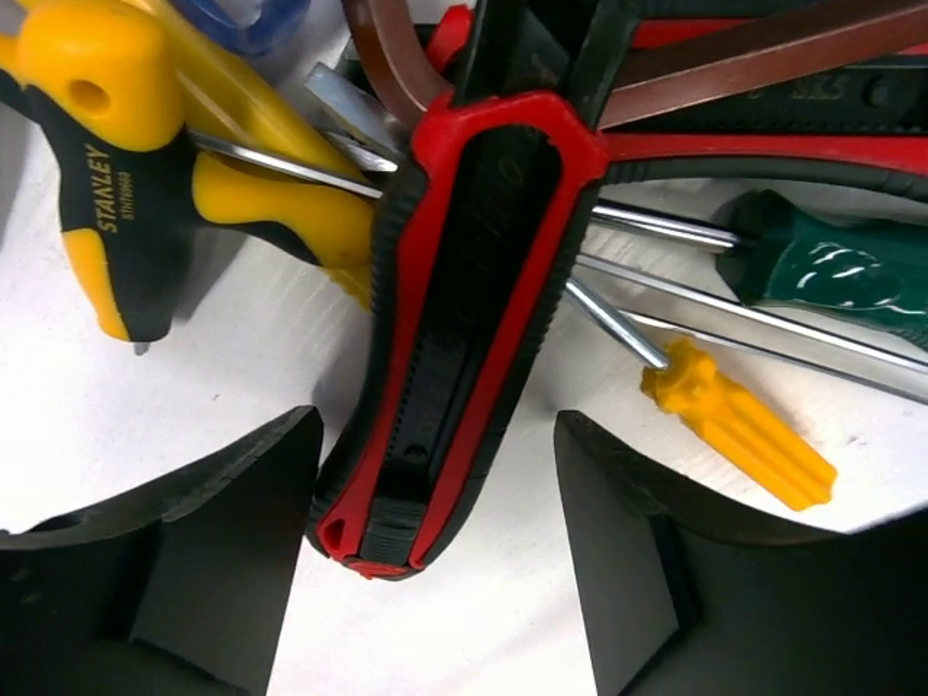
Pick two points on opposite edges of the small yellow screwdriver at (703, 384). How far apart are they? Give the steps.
Actual span ≈ 1.4 cm
Edge pixels: (677, 414), (718, 369)
Apparent span = √((718 − 677)² + (414 − 369)²) = 61 px
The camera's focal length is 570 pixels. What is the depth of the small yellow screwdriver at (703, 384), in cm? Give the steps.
Distance = focal length × actual span / apparent span = 570 × 1.4 / 61 = 13.1 cm
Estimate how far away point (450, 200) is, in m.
0.086
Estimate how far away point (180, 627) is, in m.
0.083
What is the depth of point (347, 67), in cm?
9.9
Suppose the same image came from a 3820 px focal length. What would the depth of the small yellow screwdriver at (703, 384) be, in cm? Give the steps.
Distance = focal length × actual span / apparent span = 3820 × 1.4 / 61 = 87.7 cm
